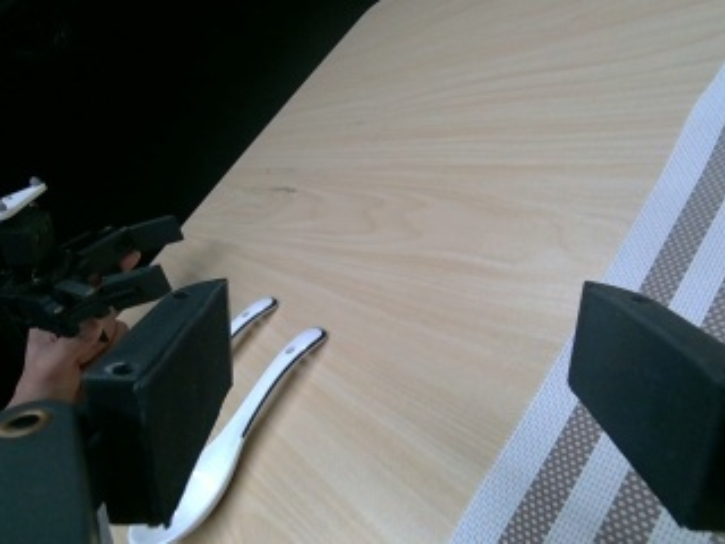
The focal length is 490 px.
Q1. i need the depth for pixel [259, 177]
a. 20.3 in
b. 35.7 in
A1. a

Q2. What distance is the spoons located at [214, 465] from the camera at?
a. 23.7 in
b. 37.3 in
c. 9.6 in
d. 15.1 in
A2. c

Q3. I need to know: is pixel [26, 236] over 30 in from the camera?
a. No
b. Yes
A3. a

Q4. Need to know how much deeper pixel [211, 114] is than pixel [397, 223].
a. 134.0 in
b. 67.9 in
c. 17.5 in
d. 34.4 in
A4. d

